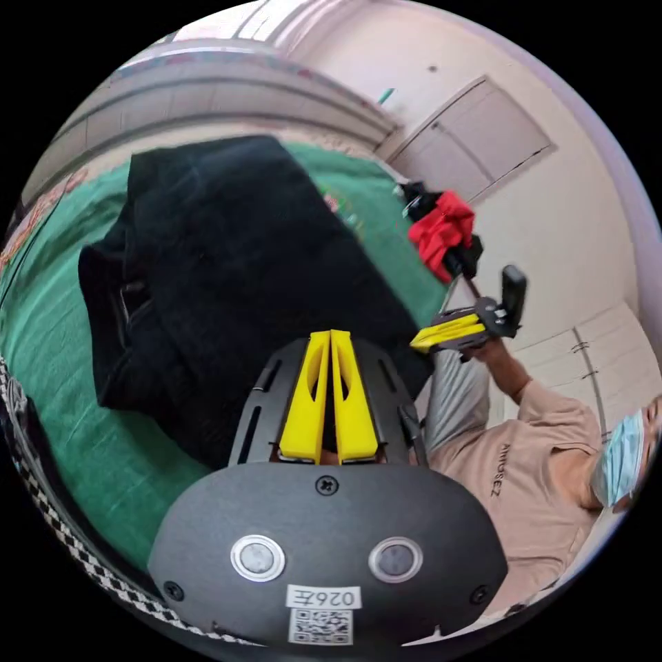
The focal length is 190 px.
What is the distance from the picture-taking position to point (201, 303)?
0.24 meters

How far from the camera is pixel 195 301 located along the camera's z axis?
0.764 ft

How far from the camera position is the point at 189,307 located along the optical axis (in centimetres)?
22.7

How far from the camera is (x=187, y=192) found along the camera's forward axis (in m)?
0.24

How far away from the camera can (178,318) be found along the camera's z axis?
21.5 cm

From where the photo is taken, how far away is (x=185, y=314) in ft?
0.73
